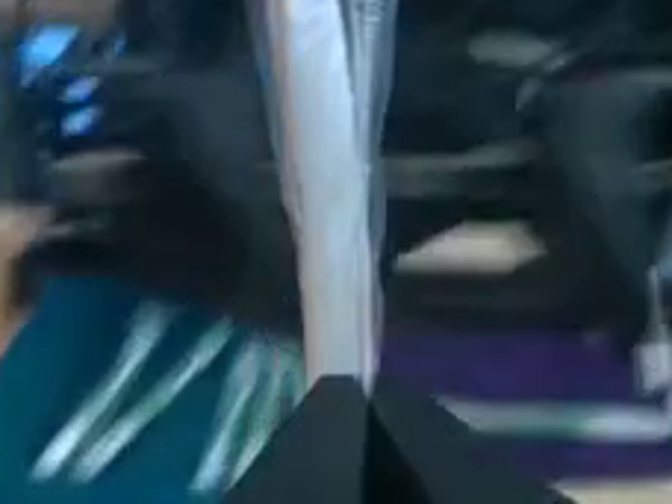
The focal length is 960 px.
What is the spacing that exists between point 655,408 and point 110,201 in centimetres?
51.3

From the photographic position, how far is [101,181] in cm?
23.3

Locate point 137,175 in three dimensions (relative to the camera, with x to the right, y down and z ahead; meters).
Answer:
(-0.048, -0.018, 0.227)

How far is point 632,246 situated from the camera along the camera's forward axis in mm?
223

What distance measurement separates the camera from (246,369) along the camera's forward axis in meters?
0.637

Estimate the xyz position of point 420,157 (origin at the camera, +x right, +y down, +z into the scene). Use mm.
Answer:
(22, -26, 260)

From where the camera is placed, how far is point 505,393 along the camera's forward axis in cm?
66.1

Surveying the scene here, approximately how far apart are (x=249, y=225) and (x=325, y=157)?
98 millimetres

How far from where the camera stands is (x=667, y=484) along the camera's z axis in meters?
0.586

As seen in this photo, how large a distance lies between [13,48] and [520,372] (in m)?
1.562

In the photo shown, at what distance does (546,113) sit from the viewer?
0.832ft

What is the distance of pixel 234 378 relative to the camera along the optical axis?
0.632 m

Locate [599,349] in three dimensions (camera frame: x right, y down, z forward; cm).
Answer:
(19.7, 7.3, 73.0)

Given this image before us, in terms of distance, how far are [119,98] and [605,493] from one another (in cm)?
44.6

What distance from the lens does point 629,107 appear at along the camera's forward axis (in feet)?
0.824

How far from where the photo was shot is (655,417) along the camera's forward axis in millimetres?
641

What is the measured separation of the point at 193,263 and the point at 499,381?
47.5cm
